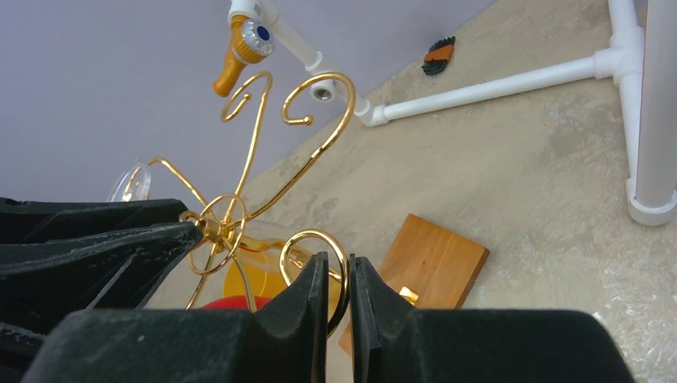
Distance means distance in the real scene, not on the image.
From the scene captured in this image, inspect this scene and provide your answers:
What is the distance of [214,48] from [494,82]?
437 millimetres

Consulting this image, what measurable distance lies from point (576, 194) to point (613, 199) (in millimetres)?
36

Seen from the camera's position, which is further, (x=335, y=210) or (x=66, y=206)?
(x=335, y=210)

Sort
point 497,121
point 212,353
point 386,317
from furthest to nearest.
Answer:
point 497,121 → point 386,317 → point 212,353

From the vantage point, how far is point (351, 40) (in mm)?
594

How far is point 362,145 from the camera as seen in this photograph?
63.6 centimetres

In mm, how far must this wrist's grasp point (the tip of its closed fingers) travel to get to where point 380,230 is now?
400

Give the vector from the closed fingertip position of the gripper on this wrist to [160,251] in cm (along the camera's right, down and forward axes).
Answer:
(-10.1, 0.5, 4.4)

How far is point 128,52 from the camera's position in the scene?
534 mm

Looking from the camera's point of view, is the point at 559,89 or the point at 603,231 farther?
the point at 559,89

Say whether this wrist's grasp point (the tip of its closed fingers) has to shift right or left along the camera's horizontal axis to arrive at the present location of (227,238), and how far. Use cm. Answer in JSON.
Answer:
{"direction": "left", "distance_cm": 7.6}

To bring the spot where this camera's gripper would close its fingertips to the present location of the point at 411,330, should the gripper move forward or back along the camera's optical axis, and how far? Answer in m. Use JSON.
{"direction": "back", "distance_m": 0.108}

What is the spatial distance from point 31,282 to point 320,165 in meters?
0.55

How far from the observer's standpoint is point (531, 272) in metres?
0.40

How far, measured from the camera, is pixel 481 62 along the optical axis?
0.55 metres

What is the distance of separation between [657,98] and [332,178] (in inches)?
19.60

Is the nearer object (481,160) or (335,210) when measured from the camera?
(481,160)

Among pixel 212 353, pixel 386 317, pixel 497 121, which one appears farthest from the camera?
pixel 497 121

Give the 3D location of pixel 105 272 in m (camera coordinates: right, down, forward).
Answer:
(-0.122, 0.039, 0.174)

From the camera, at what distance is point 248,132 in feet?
2.31

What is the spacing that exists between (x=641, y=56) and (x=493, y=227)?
0.26 meters

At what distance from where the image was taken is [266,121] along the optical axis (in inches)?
27.16

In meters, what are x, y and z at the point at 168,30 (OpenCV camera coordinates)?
(-0.269, -0.252, 0.521)

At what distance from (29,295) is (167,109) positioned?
54.2cm

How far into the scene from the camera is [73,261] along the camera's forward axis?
0.528 ft

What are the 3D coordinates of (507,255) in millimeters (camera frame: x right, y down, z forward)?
(198, 73, 421)

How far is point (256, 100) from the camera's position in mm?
648
